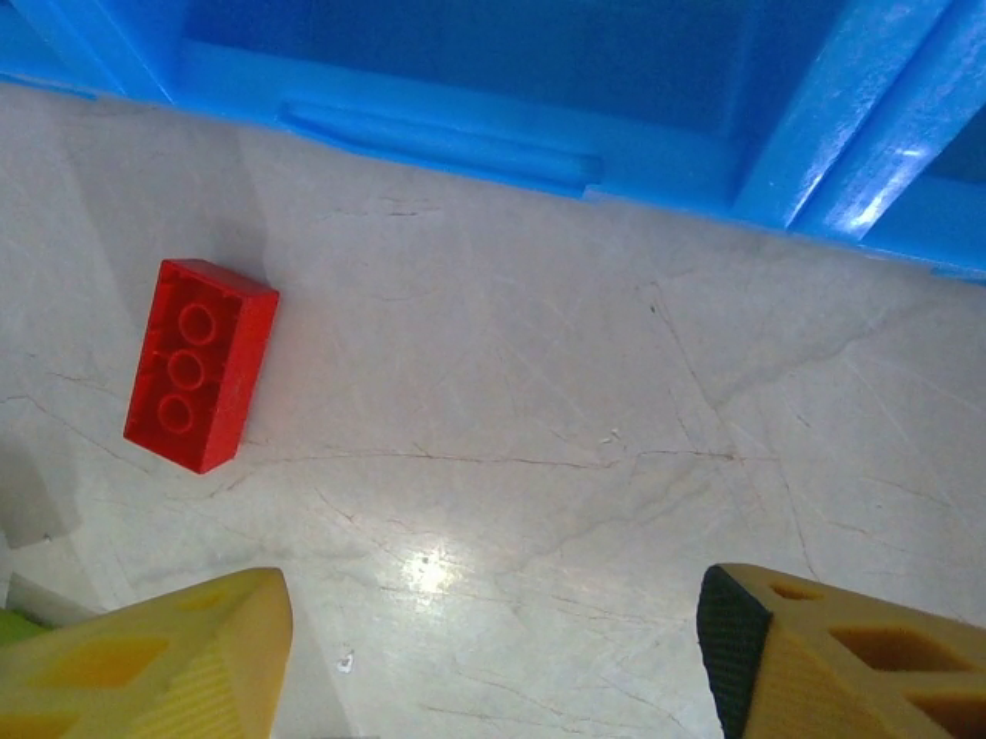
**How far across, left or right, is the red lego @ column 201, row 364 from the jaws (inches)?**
From here, 3.7 inches to the left.

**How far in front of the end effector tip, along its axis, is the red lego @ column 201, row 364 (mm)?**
About 106 millimetres.

